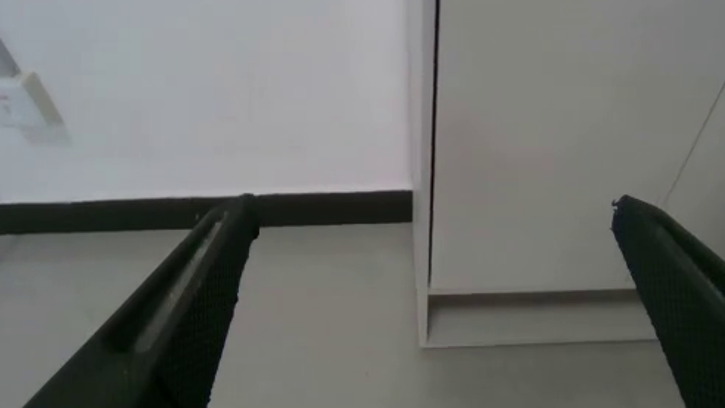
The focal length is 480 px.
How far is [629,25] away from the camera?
1.096 ft

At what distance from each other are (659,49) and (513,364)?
0.40 metres

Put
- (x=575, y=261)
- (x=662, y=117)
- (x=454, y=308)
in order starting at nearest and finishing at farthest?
(x=662, y=117)
(x=575, y=261)
(x=454, y=308)

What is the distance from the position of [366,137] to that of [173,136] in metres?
0.27

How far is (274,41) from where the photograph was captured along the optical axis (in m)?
0.60

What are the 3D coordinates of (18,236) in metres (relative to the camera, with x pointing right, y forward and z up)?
(-0.552, 0.805, -0.053)

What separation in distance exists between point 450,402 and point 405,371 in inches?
2.61

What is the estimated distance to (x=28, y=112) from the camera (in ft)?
2.13

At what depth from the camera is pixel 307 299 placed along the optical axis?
67.6 centimetres

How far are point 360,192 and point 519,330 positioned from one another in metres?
0.31

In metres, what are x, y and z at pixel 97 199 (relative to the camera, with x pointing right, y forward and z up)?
(-0.403, 0.763, 0.006)

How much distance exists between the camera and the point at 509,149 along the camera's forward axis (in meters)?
0.40

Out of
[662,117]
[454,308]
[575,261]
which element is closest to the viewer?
[662,117]

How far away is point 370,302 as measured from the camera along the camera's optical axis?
2.176 feet

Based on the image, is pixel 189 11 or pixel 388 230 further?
pixel 388 230

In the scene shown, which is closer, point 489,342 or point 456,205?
point 456,205

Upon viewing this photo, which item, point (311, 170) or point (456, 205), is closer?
point (456, 205)

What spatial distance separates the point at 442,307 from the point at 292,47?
0.38 m

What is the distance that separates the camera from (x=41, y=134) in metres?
0.69

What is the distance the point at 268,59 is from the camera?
24.25 inches

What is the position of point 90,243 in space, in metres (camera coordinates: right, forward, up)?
(-0.428, 0.784, -0.064)

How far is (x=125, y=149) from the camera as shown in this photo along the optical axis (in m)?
0.71

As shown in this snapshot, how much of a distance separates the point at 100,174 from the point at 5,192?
16.0 centimetres
